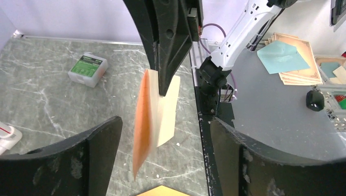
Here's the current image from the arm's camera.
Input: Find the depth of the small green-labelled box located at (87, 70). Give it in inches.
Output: 23.0 inches
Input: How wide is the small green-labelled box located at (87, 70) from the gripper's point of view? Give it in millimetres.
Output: 95 millimetres
